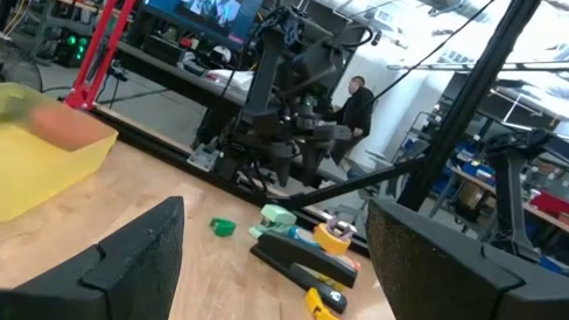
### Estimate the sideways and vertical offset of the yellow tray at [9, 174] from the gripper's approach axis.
Go 9.2 inches to the left and 3.9 inches down.

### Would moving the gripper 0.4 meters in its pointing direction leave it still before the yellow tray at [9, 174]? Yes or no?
No.

